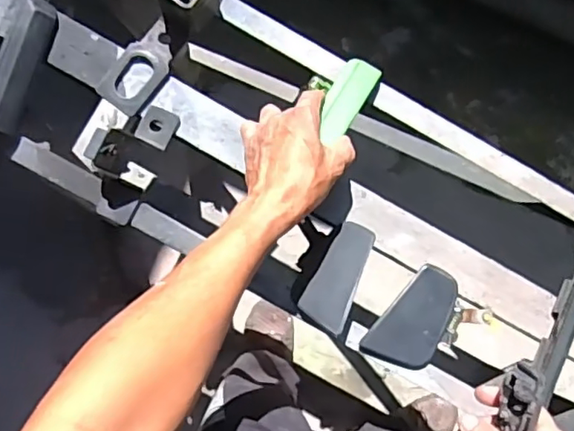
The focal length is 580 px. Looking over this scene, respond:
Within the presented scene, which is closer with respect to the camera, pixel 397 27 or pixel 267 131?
pixel 267 131

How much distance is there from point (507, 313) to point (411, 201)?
0.939 meters

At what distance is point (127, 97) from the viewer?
0.608 meters

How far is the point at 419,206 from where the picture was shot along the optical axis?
153.5cm

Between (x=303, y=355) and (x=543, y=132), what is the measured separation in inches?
33.16

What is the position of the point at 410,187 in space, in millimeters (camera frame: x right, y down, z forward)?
(328, -74, 1538)

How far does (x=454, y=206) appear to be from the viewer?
1.453 metres

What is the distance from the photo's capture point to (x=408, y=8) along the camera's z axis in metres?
1.510

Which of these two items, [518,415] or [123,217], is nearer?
[518,415]

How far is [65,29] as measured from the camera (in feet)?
2.002

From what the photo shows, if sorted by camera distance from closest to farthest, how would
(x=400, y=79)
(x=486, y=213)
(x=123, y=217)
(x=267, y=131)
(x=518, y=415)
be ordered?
1. (x=518, y=415)
2. (x=267, y=131)
3. (x=123, y=217)
4. (x=486, y=213)
5. (x=400, y=79)

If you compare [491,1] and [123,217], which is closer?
[123,217]

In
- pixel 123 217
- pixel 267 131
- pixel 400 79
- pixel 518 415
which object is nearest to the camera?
pixel 518 415

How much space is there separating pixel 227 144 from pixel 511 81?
113.9 centimetres

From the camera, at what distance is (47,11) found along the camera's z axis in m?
0.591

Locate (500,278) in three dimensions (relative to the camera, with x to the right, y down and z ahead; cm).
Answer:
(23.2, 6.8, 62.3)

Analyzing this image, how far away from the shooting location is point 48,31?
1.961ft

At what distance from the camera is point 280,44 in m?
0.627

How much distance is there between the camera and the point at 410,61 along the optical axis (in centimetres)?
150.2

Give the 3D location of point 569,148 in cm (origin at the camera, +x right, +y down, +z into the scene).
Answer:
(73.6, -17.3, 149.2)

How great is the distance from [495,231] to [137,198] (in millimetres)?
993

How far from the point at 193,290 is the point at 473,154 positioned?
36.0 cm

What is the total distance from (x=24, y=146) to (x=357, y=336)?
1.277 feet
